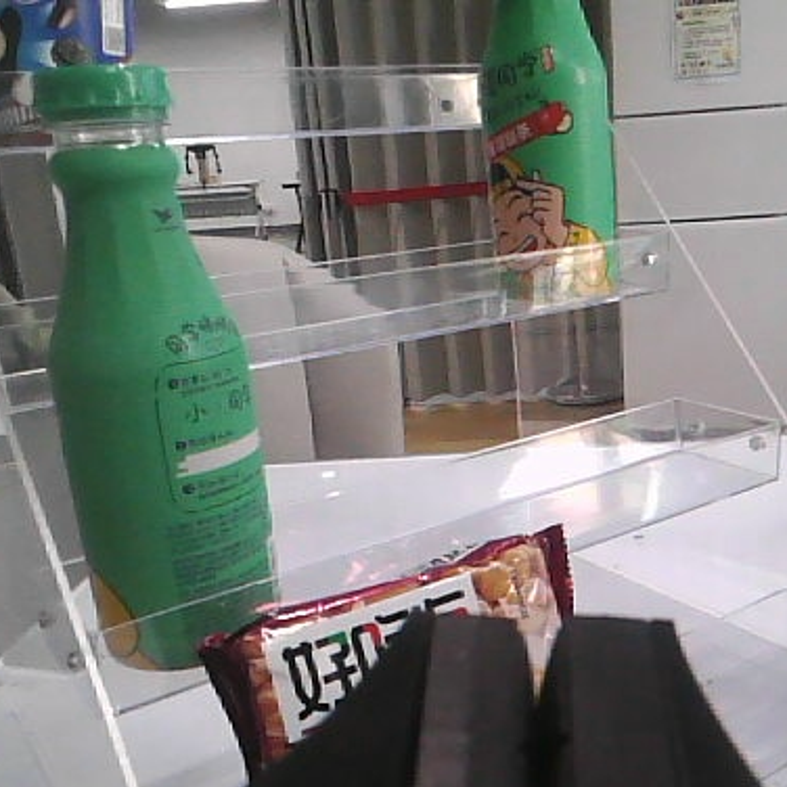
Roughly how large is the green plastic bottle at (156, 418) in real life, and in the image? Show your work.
Physical size ≈ 19.9 cm
Endpoints: (100, 65), (196, 664)
Size in the image = √((196 − 100)² + (664 − 65)²) = 607 px
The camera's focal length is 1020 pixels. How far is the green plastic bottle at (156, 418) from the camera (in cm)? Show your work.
Distance = focal length × physical size ÷ size in the image = 1020 × 19.9 ÷ 607 = 33.4 cm
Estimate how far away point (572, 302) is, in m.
0.523
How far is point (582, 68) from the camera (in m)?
0.509
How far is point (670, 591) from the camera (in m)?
0.642
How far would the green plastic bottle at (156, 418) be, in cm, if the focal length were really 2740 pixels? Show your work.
Distance = focal length × physical size ÷ size in the image = 2740 × 19.9 ÷ 607 = 89.8 cm
